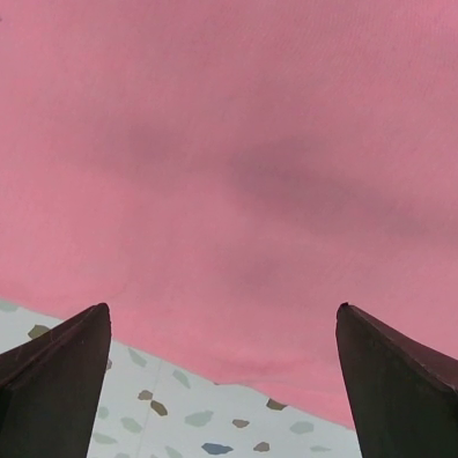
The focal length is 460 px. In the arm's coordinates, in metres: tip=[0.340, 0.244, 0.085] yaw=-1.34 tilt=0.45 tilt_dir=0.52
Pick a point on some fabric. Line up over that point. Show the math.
Fabric: at (229, 156)
Where the gripper would land: (244, 232)
Gap right in the picture ≈ -0.007 m
Gap up in the picture ≈ 0.037 m
Picture right, in the arm's axes = (cos(yaw), sin(yaw)) = (cos(-1.34), sin(-1.34)) = (0.229, -0.973)
Picture up, in the arm's axes = (-sin(yaw), cos(yaw)) = (0.973, 0.229)
Move = gap right × picture right + gap up × picture up = -0.007 × (0.229, -0.973) + 0.037 × (0.973, 0.229) = (0.034, 0.015) m
New position = tip + move = (0.340, 0.244) + (0.034, 0.015) = (0.374, 0.259) m
Distance to move = √(0.034² + 0.015²) = 0.037 m
Lined up to begin with (within 0.02 m)? 0.037 ≥ 0.02, so no
